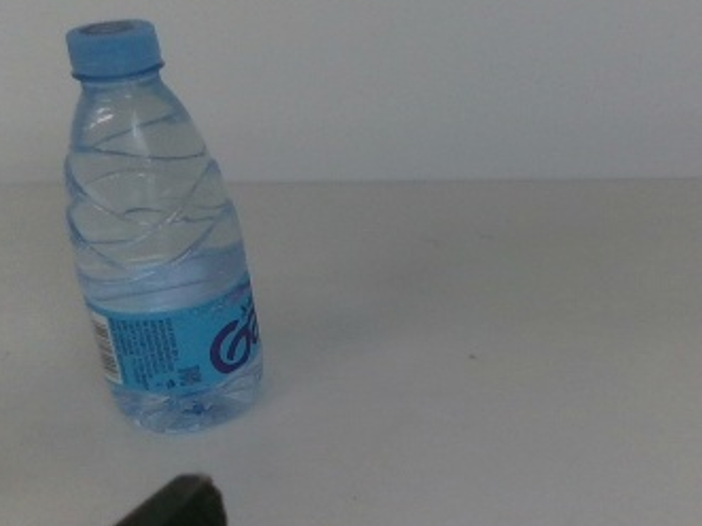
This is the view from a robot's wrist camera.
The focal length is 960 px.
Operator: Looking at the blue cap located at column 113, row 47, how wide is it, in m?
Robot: It's about 0.02 metres across.
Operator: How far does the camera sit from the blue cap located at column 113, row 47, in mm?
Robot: I'd estimate 338 millimetres.
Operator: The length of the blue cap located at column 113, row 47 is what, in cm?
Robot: It's 3 centimetres long.
